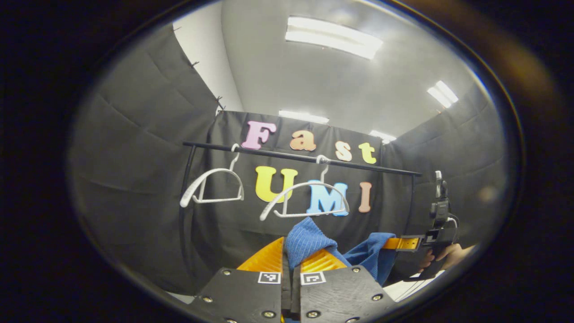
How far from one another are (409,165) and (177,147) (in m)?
2.012

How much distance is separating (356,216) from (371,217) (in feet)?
0.530

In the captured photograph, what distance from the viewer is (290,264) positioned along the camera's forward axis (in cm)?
7.6

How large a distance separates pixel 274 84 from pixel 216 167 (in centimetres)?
190.0

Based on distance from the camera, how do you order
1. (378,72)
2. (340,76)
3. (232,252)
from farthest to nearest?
(340,76) → (378,72) → (232,252)

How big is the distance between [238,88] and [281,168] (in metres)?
2.142

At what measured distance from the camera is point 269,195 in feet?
3.448

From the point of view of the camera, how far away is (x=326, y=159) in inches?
18.19

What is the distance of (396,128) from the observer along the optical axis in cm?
242.6

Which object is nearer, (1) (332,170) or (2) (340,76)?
(1) (332,170)

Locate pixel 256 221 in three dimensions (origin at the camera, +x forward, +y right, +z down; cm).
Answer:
(89.8, -21.0, 47.0)

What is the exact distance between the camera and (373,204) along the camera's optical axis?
42.41 inches

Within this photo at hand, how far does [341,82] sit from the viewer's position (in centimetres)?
184.2

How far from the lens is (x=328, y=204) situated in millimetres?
1048

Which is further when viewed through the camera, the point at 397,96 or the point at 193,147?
the point at 397,96

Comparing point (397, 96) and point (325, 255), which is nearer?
point (325, 255)

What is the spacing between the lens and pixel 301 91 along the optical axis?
7.378 ft

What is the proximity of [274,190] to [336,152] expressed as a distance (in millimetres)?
736

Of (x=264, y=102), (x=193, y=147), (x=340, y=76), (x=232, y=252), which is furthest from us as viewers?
(x=264, y=102)

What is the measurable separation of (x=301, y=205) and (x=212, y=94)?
1512mm

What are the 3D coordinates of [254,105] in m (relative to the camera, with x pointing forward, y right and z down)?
(2.780, -0.683, -1.344)

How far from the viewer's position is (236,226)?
879 mm

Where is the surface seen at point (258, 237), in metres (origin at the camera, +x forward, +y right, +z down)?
(0.839, -0.198, 0.589)
